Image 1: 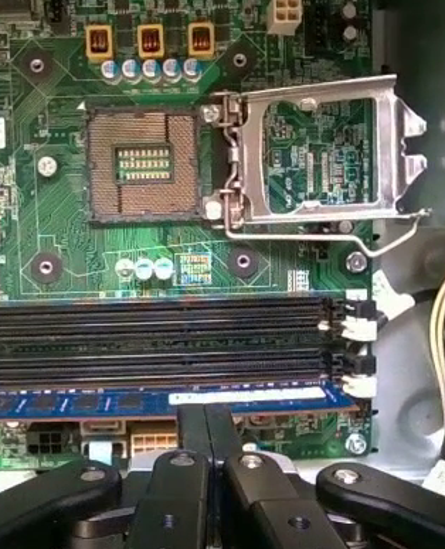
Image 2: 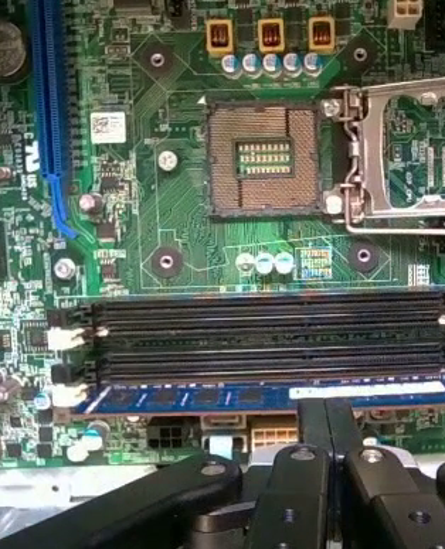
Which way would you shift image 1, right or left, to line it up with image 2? right
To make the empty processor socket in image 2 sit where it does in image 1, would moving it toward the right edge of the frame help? no
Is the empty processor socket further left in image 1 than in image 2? yes
